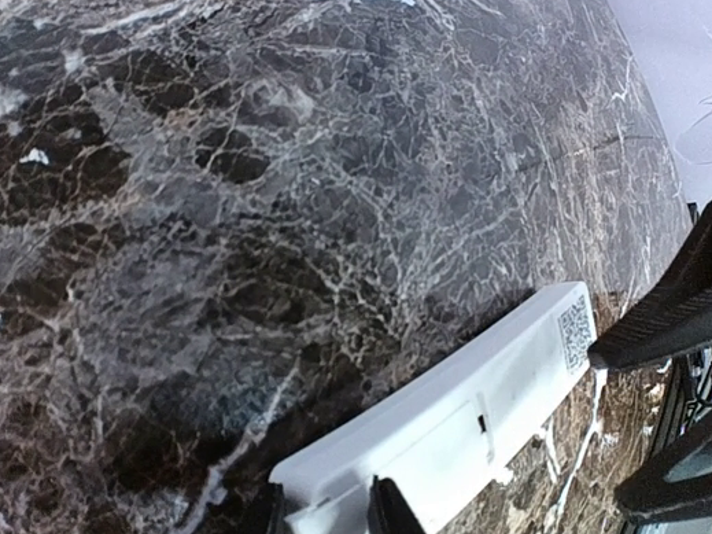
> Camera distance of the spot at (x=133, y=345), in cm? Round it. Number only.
9
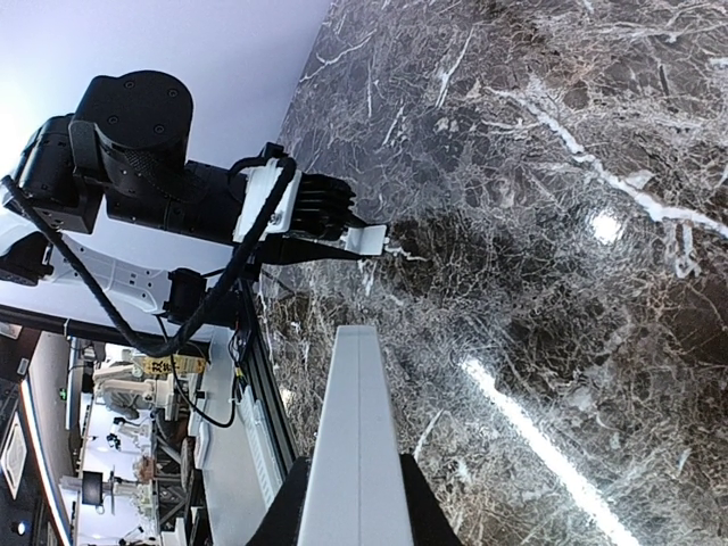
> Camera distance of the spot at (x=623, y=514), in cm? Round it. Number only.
11
